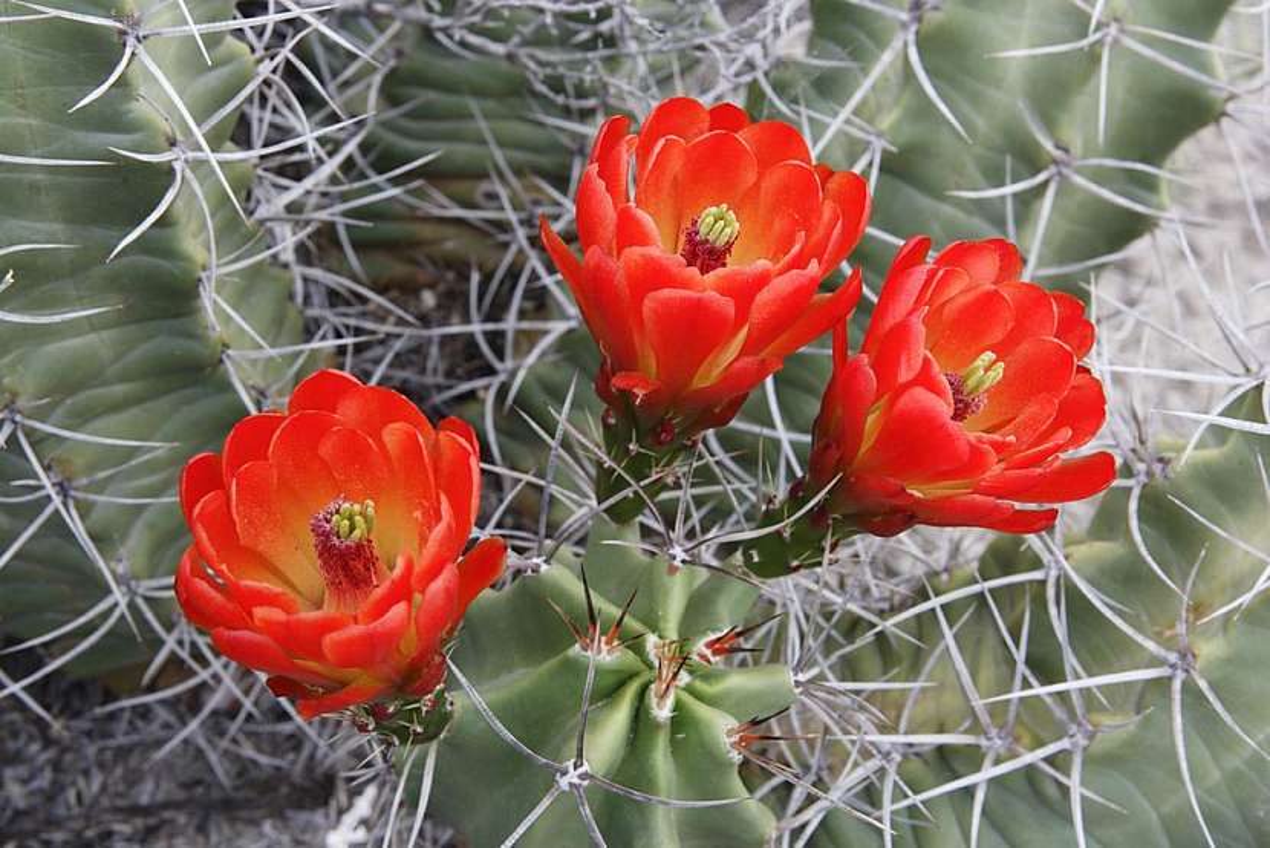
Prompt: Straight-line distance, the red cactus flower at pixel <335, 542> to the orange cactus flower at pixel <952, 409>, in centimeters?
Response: 9.5 cm

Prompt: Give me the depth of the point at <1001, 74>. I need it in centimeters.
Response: 42.3 cm

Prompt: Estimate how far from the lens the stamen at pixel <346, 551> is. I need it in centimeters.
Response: 30.1 cm

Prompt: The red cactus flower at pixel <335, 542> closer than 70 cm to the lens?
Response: Yes

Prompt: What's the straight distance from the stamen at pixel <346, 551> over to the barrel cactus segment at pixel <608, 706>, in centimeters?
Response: 5.5 cm

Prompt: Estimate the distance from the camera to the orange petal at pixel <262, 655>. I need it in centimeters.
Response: 27.9 cm

